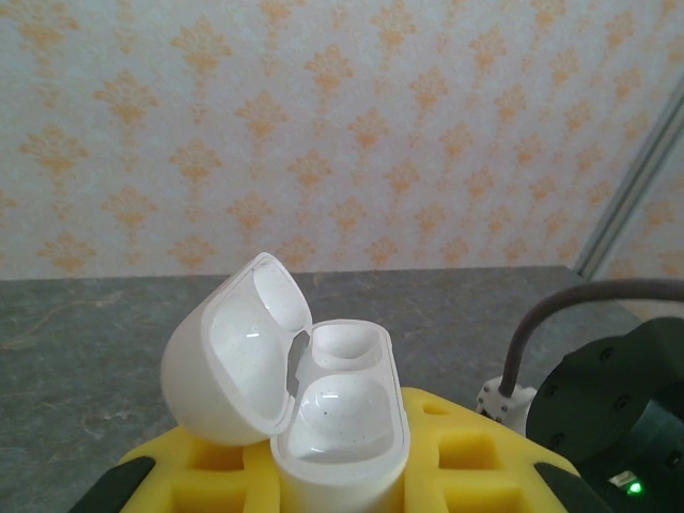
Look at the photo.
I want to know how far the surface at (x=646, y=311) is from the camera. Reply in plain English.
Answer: The surface at (x=646, y=311) sits 77.6 cm from the camera.
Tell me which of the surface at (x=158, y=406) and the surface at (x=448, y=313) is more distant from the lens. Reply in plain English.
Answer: Measured from the camera, the farther of the surface at (x=158, y=406) and the surface at (x=448, y=313) is the surface at (x=448, y=313).
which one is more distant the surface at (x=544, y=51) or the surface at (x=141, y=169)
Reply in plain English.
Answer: Of the surface at (x=544, y=51) and the surface at (x=141, y=169), the more remote from the camera is the surface at (x=544, y=51).
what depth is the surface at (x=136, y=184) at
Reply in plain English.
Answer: The surface at (x=136, y=184) sits 48.6 cm from the camera.
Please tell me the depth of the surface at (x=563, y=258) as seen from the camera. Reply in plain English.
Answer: The z-distance from the camera to the surface at (x=563, y=258) is 85.1 cm.
